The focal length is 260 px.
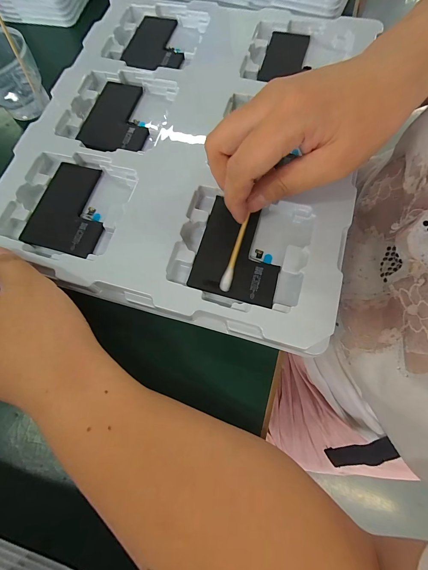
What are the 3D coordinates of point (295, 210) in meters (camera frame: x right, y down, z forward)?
(0.062, -0.056, 0.197)

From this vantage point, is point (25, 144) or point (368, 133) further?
point (25, 144)

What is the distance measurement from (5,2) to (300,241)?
43.7cm

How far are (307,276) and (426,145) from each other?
118 mm

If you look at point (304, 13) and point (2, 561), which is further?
point (304, 13)

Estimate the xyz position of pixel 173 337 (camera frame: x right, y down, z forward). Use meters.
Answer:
(-0.028, 0.037, 0.185)

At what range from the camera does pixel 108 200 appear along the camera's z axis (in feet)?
0.702

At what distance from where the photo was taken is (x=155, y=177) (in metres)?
0.208

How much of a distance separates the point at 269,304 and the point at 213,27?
11.44 inches

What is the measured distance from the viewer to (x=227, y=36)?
0.266m

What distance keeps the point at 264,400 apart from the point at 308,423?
185 millimetres

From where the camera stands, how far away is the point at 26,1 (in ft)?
0.981

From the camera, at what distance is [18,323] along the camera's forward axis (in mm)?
133

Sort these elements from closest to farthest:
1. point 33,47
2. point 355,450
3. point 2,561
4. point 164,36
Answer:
point 2,561
point 355,450
point 164,36
point 33,47

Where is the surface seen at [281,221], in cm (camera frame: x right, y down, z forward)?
(5.2, -4.9, 20.4)

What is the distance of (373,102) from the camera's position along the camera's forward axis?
138mm

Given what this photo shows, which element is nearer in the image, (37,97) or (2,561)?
(2,561)

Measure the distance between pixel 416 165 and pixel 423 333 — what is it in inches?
4.62

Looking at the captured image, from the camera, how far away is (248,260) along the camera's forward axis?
0.191m

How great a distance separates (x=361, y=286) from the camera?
22.1 cm

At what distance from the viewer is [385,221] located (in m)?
0.226

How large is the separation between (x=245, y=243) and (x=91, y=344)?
4.73 inches

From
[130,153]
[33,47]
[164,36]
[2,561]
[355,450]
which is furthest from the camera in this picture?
[33,47]
